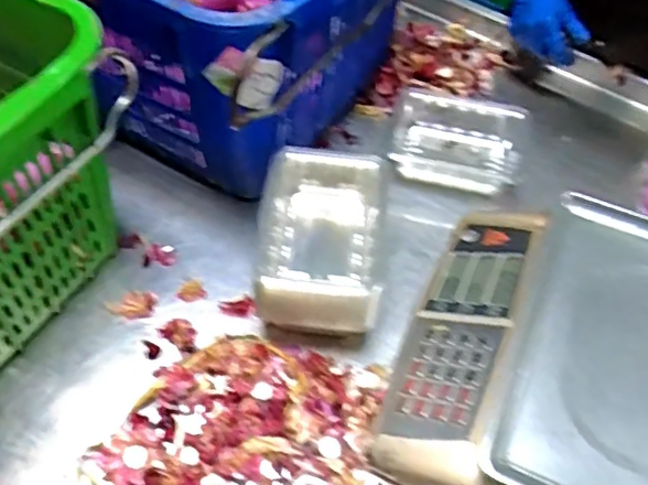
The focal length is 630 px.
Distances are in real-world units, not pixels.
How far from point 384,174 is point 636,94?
500mm

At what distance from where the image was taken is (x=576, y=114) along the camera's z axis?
92.2 centimetres

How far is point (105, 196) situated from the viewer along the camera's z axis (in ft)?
2.202

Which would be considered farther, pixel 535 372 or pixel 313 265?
pixel 313 265

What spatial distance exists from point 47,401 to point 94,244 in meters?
0.172

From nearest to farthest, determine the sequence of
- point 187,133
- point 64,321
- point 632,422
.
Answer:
point 632,422 < point 64,321 < point 187,133

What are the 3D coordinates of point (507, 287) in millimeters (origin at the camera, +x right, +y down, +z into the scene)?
(194, 47, 664)

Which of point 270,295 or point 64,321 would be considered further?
point 64,321

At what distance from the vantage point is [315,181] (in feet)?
2.377

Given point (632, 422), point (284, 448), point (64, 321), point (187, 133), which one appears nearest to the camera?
point (632, 422)

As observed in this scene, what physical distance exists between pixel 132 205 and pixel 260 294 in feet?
0.885

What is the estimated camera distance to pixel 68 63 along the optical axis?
496 millimetres

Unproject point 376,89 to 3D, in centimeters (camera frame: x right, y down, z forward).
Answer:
(7.5, -21.9, 90.1)

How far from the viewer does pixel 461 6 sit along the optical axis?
98.9 centimetres

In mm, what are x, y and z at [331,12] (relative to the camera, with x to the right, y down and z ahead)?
(7, -238, 650)

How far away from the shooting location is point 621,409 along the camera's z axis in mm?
551

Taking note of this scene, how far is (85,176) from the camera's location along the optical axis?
2.023 feet

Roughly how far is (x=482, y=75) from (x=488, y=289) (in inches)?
16.30

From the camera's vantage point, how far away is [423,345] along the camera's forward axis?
64.5 centimetres

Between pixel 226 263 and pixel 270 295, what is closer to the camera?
pixel 270 295

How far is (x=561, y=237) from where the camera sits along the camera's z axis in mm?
639

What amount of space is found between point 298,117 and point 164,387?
1.111 feet

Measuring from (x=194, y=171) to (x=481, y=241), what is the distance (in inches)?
14.53
